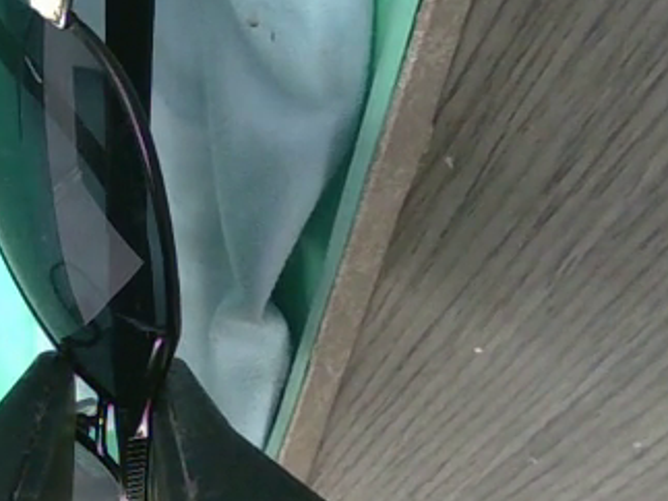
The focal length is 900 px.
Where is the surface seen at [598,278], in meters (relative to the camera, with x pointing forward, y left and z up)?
(0.136, -0.036, -0.004)

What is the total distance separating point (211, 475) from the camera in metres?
0.09

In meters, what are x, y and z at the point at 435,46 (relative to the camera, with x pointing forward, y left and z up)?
(0.122, -0.012, 0.026)

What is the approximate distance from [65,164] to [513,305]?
0.07m

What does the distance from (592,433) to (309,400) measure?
47 mm

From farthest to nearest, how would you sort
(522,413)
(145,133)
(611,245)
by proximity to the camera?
(522,413) → (611,245) → (145,133)

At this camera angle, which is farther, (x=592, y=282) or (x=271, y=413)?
(x=271, y=413)

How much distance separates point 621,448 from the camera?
14.8 centimetres

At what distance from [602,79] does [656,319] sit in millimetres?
35

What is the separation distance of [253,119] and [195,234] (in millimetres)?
22

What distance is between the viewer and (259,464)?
0.317 ft

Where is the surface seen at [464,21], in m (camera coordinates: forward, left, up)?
(0.127, -0.017, 0.031)

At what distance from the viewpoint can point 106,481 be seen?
0.14 meters

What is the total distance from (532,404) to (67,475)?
0.253 ft

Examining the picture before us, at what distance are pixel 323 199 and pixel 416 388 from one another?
0.147ft

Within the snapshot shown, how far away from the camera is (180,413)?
0.11m

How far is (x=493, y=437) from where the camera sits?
0.528 feet

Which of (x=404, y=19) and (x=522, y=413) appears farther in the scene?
(x=522, y=413)

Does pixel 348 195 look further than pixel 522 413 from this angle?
No

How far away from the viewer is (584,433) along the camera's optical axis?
150mm

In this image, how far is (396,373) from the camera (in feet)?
0.55

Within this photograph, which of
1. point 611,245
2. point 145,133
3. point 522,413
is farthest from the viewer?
point 522,413

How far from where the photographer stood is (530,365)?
0.15 m
